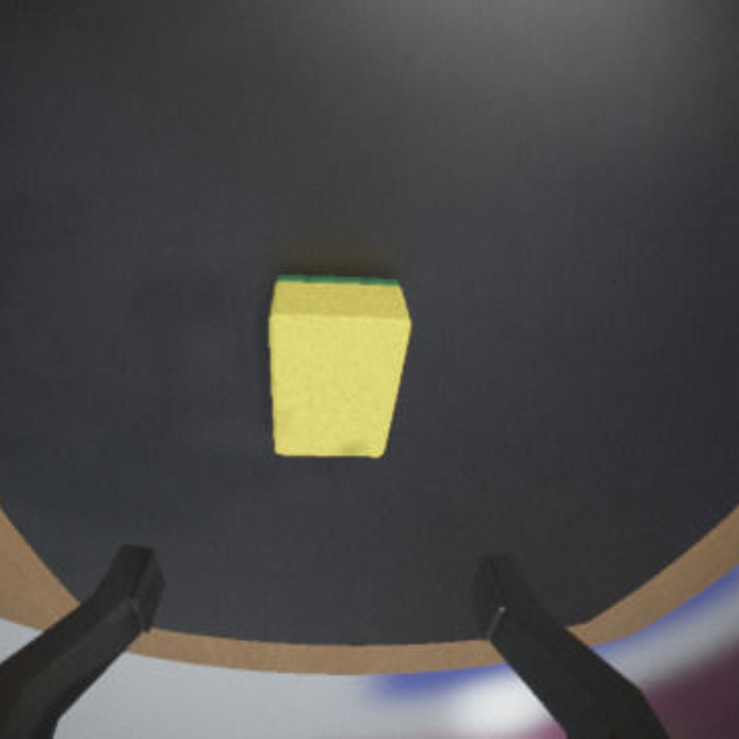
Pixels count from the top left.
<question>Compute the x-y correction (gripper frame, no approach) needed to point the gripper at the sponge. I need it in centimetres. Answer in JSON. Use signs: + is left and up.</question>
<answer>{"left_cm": -0.6, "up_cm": 2.2}</answer>
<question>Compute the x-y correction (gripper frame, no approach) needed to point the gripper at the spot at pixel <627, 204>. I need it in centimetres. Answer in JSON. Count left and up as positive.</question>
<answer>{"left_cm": -15.5, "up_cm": 10.6}</answer>
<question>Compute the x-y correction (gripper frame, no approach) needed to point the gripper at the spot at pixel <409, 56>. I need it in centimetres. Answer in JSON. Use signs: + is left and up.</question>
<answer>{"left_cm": -3.4, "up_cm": 15.6}</answer>
